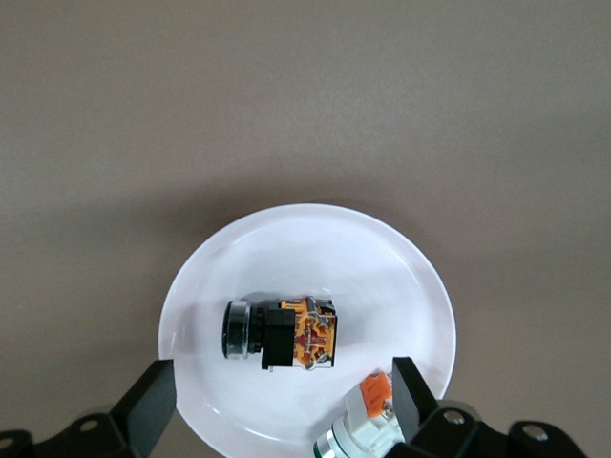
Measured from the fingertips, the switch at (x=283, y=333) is 5.3 cm away.
